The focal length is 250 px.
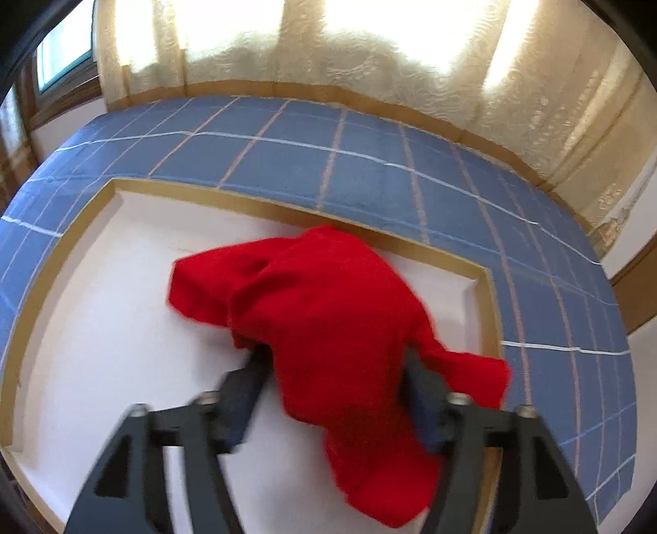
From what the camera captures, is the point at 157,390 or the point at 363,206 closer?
the point at 157,390

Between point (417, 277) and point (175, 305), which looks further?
point (417, 277)

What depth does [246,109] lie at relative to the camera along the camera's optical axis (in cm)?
28.4

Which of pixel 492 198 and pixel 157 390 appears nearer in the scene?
pixel 157 390

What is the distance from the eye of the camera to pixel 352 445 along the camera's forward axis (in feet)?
0.27

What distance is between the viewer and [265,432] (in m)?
0.10

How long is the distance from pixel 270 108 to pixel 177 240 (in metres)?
0.26

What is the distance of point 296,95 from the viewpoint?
316 millimetres

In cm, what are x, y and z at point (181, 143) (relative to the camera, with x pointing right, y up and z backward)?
(-17.4, 16.1, -22.2)

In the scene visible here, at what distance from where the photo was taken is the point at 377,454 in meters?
0.08

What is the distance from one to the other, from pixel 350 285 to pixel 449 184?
0.758ft

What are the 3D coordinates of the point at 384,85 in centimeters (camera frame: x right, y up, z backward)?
(7.6, 28.7, -28.0)

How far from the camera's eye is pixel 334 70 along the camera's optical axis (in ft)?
0.89

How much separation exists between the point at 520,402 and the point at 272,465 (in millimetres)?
171

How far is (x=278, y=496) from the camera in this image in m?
0.09

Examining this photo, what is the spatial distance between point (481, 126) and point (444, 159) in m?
0.11

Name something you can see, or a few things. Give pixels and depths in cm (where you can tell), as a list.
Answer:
- blue checked cloth [369, 164]: 24.2 cm
- white tray [82, 328]

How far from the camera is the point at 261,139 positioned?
24.1cm
